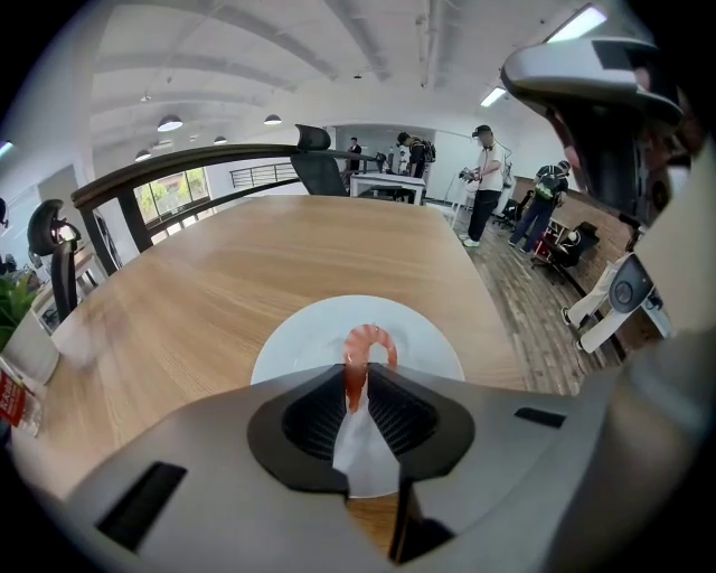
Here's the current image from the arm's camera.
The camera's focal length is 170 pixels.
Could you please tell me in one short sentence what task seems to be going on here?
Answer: A gripper seems to be picking up or putting down a shrimp at a white plate.
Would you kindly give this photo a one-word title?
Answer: Shrimp
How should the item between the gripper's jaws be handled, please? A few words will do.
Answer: Gently, without squeezing too hard.
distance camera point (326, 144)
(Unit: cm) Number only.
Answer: 98.5
